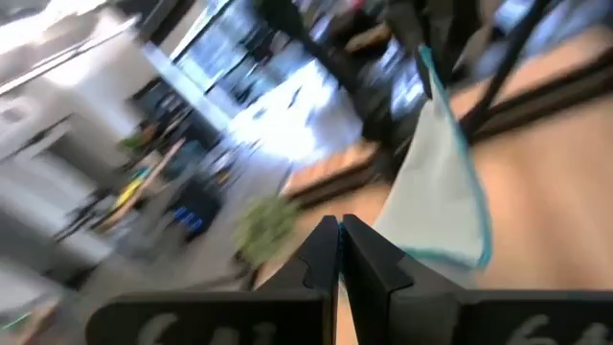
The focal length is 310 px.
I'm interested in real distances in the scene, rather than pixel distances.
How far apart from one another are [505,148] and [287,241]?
435 mm

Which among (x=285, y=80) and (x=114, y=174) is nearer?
(x=114, y=174)

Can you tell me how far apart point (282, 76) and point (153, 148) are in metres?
1.919

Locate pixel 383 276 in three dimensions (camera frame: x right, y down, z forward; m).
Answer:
(0.015, 0.021, 0.064)

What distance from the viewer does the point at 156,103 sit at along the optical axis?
3.917 metres

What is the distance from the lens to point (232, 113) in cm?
426.0

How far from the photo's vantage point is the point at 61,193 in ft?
11.145

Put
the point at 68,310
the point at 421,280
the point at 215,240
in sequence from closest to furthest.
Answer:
the point at 421,280 < the point at 68,310 < the point at 215,240

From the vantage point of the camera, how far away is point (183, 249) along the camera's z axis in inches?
138.09

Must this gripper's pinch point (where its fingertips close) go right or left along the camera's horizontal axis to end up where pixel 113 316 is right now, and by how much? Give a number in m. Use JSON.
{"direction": "left", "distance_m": 0.033}

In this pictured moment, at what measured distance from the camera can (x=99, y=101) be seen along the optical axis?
3659 mm

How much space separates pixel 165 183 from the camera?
3609mm

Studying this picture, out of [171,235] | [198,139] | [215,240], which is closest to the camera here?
[215,240]

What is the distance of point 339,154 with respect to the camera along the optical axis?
2.792 feet

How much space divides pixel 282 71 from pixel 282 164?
164.9 cm

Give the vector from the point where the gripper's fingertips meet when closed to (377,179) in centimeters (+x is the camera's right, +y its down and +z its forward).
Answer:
(13.6, -1.1, 55.3)

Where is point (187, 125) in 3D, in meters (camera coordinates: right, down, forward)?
(-1.594, -0.662, 4.042)

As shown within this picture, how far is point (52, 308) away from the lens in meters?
2.302

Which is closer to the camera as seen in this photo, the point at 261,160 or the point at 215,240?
the point at 215,240

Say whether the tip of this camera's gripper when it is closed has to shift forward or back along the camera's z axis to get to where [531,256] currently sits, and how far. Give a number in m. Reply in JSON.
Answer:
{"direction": "forward", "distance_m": 0.258}

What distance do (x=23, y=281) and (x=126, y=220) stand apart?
1.190 m

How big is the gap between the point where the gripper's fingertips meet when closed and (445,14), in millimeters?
225

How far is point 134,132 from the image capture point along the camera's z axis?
3696 millimetres

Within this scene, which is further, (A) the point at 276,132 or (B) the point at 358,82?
(A) the point at 276,132

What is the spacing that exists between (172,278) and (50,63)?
8.894 feet

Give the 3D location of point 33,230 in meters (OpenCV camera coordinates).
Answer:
(-2.919, 0.578, 3.243)

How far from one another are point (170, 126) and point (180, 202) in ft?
3.599
